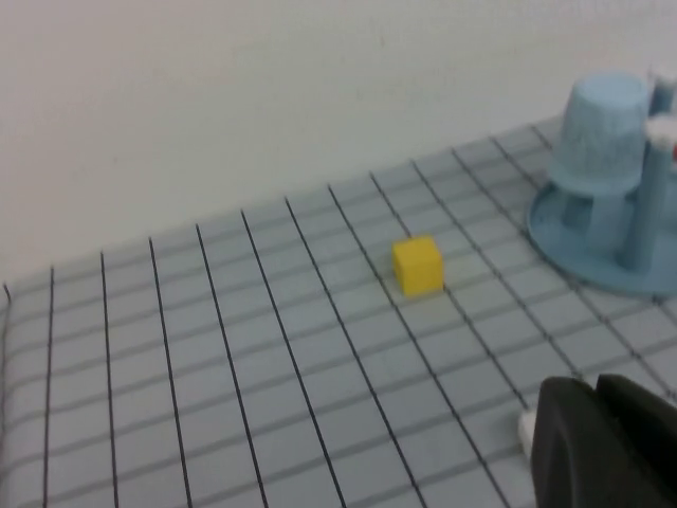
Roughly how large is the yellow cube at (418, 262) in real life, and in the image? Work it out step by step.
Physical size ≈ 5.3 cm
Endpoints: (412, 238), (425, 292)
Apparent size = sqrt((425 - 412)^2 + (292 - 238)^2) = 56 px
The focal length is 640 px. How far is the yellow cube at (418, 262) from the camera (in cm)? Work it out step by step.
Distance from the camera = focal length * physical size / apparent size = 640 * 5.3 / 56 = 60.6 cm
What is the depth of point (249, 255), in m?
0.684
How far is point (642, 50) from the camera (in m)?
0.802
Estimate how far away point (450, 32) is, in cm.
69.3
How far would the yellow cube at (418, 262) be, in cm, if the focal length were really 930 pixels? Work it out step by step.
Distance from the camera = focal length * physical size / apparent size = 930 * 5.3 / 56 = 88.0 cm
